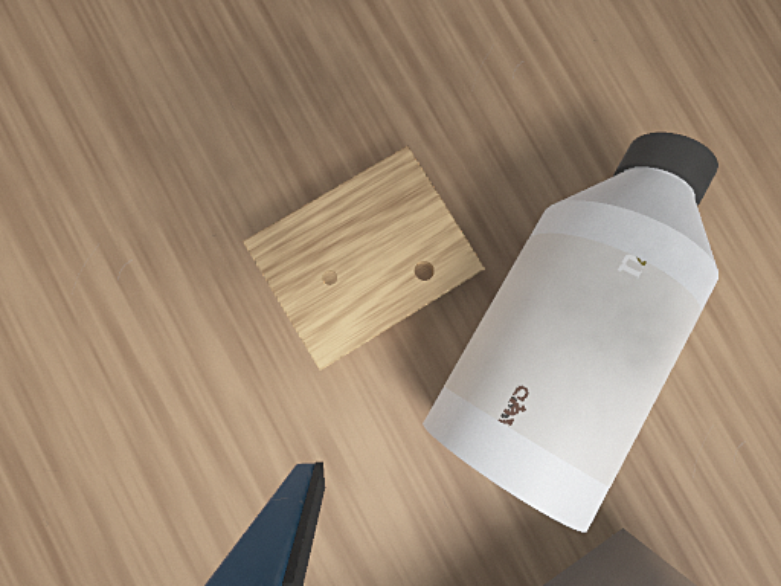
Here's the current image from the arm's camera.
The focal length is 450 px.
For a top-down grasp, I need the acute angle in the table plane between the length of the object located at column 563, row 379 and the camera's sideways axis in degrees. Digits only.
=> 59
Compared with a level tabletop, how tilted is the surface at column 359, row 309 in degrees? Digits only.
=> 0
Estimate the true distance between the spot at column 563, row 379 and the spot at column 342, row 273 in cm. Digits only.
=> 8.8
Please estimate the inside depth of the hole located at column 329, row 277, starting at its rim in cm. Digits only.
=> 0.3
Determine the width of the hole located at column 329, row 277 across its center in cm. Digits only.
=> 0.6
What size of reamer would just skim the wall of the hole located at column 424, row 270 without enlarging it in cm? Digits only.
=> 0.8
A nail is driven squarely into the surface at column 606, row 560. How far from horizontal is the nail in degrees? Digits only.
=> 0
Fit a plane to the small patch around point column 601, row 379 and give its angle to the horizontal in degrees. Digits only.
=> 1
